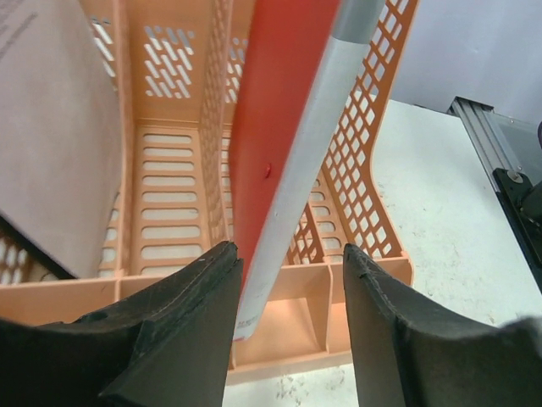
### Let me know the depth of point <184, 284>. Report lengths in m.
roughly 0.099 meters

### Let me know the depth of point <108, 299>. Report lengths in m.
roughly 0.276 meters

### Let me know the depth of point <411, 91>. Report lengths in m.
roughly 0.732 meters

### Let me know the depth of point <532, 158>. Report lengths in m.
roughly 0.673 meters

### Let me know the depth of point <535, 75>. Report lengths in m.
roughly 0.690 meters

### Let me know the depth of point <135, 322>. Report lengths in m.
roughly 0.068 meters

